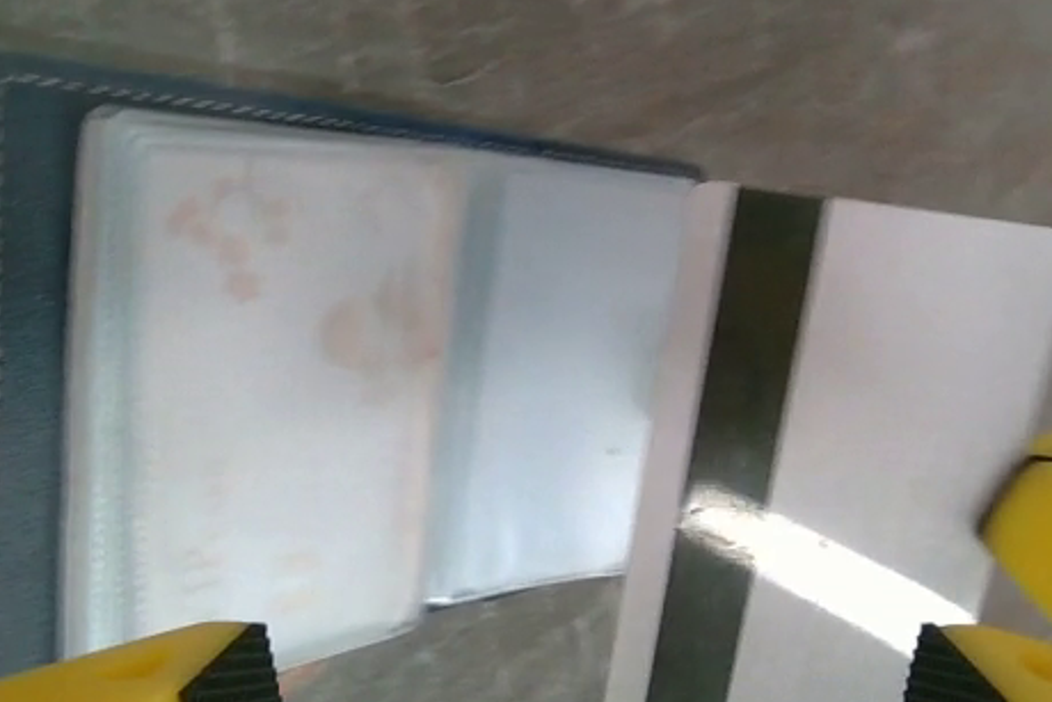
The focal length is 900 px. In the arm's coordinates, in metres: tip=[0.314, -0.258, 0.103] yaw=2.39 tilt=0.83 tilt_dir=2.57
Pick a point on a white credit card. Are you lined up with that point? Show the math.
White credit card: pixel (865, 469)
Spot straight below the gripper: (231, 445)
Gap right in the image ≈ 0.056 m
Gap up in the image ≈ 0.002 m
Image right, in the arm's axes = (cos(yaw), sin(yaw)) = (cos(2.39), sin(2.39)) = (-0.731, 0.683)
Image up, in the arm's axes = (-sin(yaw), cos(yaw)) = (-0.683, -0.731)
Move = gap right × image right + gap up × image up = 0.056 × (-0.731, 0.683) + 0.002 × (-0.683, -0.731) = (-0.042, 0.037) m
Goal = tip + move = (0.314, -0.258) + (-0.042, 0.037) = (0.272, -0.221) m
Length of the move = √((-0.042)² + 0.037²) = 0.056 m
Lined up (within 0.02 m)? 0.056 ≥ 0.02, so no
